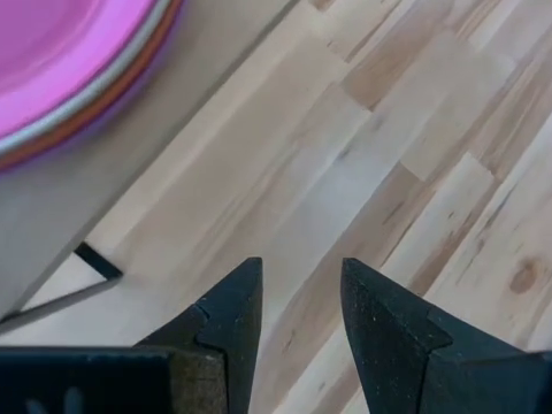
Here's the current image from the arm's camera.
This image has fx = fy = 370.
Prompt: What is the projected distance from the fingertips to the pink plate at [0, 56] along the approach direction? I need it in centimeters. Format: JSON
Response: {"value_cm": 4.1}

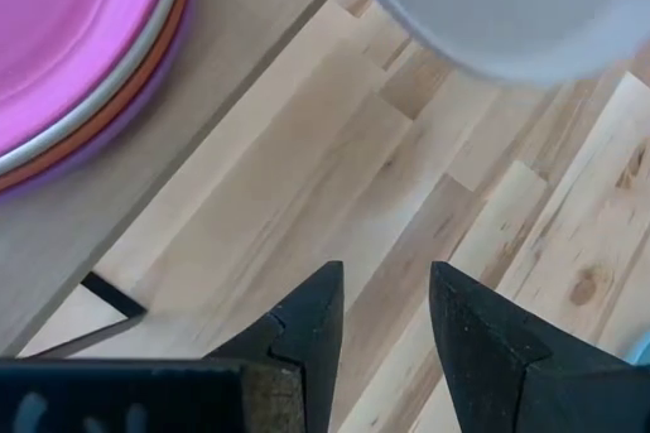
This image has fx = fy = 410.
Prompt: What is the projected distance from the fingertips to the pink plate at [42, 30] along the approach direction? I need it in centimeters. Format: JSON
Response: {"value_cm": 5.0}

